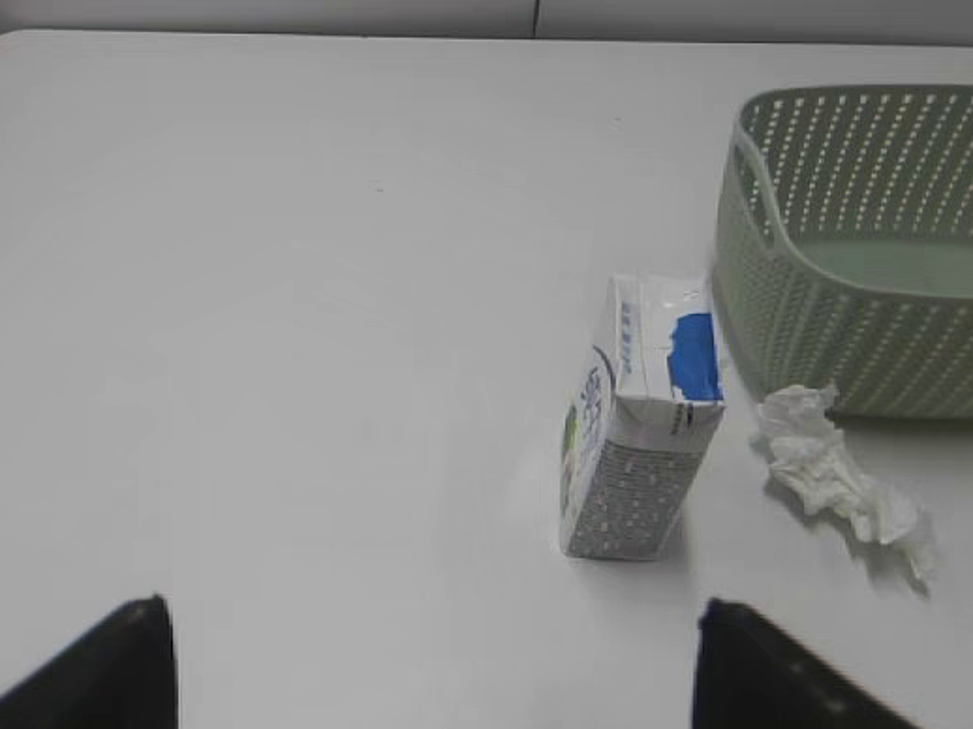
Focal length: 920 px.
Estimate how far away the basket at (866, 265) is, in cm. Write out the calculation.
Physical size ~ 16.6 cm
Edges: (864, 87), (864, 414)
Size in the image = 414 - 87 = 327 px
Distance from the camera = focal length * physical size / size in the image = 920 * 16.6 / 327 = 46.7 cm
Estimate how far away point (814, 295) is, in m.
0.379
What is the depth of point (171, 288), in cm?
49.4
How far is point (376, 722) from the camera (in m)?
0.346
